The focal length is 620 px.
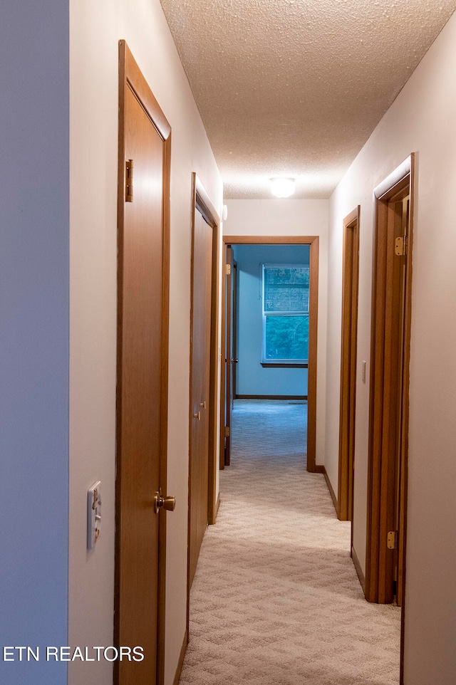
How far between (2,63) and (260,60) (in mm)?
1546

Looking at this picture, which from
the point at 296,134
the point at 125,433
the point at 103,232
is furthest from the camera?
the point at 296,134

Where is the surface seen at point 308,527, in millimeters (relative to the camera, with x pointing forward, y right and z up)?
(4227, 543, -1253)

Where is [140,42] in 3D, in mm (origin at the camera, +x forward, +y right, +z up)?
(1575, -222, 758)

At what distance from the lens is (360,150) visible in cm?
365

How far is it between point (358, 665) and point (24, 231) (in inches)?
92.2

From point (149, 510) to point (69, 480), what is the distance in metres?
0.84

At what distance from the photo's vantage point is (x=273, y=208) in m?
5.55

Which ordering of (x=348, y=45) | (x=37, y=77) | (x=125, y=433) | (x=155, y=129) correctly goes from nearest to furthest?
(x=37, y=77), (x=125, y=433), (x=155, y=129), (x=348, y=45)

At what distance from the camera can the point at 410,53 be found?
7.35 ft

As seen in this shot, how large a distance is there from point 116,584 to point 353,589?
2.27 meters

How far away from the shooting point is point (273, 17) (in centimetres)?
194

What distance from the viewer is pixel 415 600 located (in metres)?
2.26

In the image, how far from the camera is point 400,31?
2.05 meters

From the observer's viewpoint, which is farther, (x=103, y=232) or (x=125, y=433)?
(x=125, y=433)

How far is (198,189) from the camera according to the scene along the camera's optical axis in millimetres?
2895

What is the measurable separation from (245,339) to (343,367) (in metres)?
5.59

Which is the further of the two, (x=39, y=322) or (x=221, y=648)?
(x=221, y=648)

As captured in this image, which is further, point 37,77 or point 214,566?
point 214,566

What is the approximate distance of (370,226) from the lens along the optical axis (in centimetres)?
328

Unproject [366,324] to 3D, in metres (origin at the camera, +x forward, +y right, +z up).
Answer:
(3.36, 0.75, 0.10)

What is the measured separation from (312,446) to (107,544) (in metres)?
4.49

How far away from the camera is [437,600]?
1989 mm
